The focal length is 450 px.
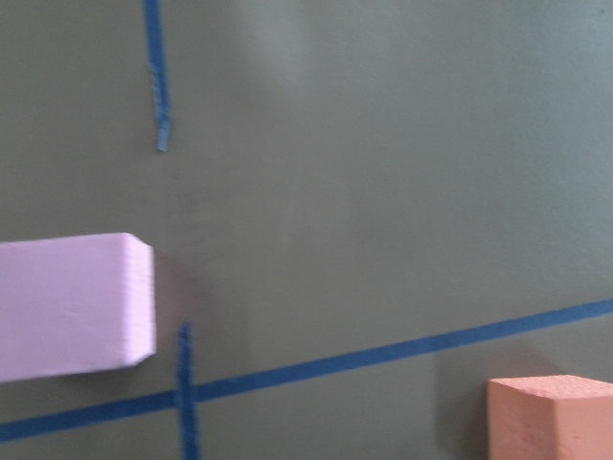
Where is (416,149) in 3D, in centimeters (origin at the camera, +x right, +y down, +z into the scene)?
(7.2, -5.5, 29.2)

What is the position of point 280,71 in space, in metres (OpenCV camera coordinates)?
(-0.017, -0.103, 0.284)

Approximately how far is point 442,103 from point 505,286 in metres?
0.128

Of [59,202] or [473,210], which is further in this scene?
[473,210]

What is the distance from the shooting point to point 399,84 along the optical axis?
11.73 inches

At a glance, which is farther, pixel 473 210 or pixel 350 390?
pixel 473 210

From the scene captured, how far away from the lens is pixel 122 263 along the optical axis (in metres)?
0.193

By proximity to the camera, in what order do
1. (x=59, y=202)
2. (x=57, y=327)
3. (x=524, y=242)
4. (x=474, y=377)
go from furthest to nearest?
(x=524, y=242), (x=474, y=377), (x=59, y=202), (x=57, y=327)

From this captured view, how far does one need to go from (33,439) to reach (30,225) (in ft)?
0.368

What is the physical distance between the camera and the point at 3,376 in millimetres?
179

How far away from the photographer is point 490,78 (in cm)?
31.1

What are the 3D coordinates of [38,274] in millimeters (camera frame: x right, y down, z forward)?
(-113, 18, 187)

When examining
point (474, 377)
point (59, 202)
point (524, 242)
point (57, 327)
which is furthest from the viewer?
point (524, 242)

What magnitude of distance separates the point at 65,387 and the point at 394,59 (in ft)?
0.918

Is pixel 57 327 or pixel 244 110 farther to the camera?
pixel 244 110

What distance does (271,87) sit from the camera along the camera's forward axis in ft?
0.923

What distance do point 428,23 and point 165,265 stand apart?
24.0cm

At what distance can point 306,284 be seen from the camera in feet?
0.872

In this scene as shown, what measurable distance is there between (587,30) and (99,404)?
416mm

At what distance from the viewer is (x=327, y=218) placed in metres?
0.274

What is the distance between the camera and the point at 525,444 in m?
0.230

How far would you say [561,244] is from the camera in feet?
0.985

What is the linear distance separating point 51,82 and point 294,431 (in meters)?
0.245
